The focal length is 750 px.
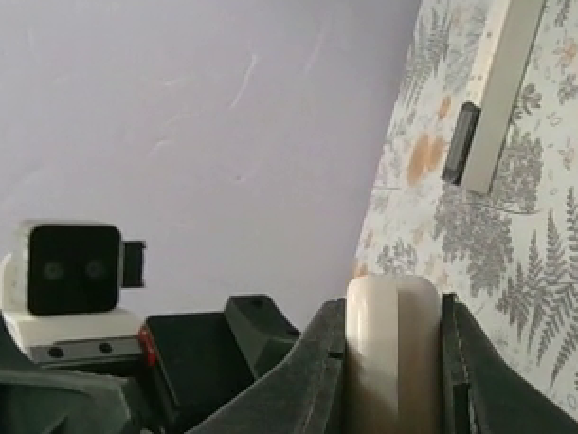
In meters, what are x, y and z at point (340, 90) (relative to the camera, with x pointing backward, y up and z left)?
(-0.755, 0.128, -0.053)

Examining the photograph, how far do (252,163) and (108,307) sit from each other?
1.342 feet

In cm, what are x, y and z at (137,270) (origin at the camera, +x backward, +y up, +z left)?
(-37.2, -2.6, 7.1)

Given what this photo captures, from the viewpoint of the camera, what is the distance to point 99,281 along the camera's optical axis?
1.168ft

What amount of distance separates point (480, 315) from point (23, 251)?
251mm

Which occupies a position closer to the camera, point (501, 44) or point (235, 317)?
point (235, 317)

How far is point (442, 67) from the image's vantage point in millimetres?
615

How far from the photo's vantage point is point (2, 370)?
0.837ft

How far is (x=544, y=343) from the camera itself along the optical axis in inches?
14.03

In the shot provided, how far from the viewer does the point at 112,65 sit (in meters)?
0.730

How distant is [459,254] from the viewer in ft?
1.598

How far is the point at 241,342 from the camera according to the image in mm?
341

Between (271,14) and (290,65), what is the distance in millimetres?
52

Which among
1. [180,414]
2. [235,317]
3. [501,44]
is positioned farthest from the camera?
[501,44]

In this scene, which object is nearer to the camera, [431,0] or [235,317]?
[235,317]

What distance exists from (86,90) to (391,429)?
2.197ft

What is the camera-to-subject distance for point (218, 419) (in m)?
0.091

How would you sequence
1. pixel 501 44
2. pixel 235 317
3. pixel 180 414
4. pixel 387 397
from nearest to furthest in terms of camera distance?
pixel 387 397 → pixel 180 414 → pixel 235 317 → pixel 501 44

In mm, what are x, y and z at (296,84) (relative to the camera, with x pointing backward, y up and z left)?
(-750, 132, -9)

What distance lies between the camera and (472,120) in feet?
1.494

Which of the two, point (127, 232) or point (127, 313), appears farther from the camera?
point (127, 232)

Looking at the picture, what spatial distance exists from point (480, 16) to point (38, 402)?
43.5 centimetres

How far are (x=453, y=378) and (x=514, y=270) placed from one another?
1.059 ft
